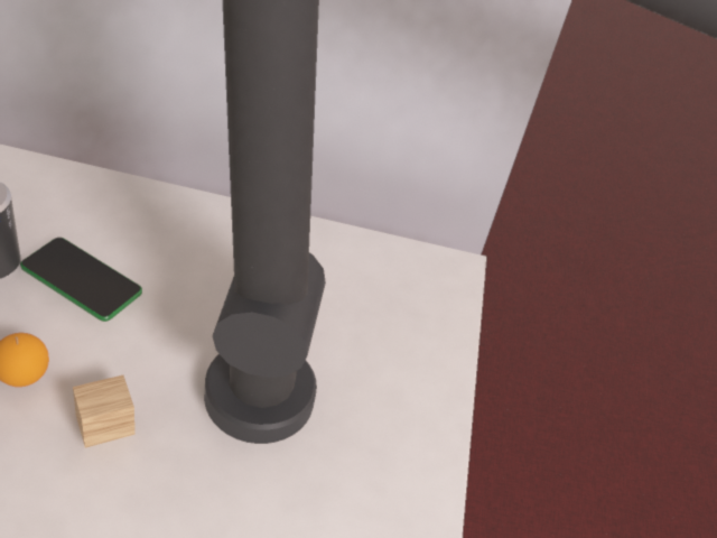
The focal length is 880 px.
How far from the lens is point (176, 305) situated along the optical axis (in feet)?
3.58

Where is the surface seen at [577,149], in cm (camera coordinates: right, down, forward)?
(62.6, -34.1, 252.5)

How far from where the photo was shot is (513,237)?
2.21 meters

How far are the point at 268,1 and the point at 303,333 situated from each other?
33.8cm

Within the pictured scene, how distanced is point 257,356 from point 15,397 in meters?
0.29

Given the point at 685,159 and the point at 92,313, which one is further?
the point at 685,159

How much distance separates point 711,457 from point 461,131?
1.01 meters

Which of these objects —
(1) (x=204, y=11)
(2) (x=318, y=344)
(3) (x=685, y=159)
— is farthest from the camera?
(3) (x=685, y=159)

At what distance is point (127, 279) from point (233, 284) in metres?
0.27

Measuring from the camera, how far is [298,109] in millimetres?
703

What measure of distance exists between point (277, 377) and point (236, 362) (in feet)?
0.19

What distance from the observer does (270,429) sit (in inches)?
37.42

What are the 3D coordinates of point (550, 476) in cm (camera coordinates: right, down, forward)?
(37.5, 40.6, 172.5)

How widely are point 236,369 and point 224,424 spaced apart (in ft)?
0.22

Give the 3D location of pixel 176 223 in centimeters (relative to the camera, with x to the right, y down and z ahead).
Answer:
(-24.6, -6.1, 119.3)

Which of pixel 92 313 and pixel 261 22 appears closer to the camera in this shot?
pixel 261 22

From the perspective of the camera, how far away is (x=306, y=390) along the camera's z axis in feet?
3.24

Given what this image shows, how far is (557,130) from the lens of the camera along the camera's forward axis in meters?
2.58

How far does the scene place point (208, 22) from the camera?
46.91 inches

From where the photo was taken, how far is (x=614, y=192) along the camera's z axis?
241.0 cm

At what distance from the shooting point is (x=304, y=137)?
0.73 metres

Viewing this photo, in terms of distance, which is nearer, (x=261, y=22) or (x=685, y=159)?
(x=261, y=22)

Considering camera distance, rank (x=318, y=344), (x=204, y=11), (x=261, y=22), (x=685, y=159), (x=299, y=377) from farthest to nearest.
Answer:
(x=685, y=159), (x=204, y=11), (x=318, y=344), (x=299, y=377), (x=261, y=22)
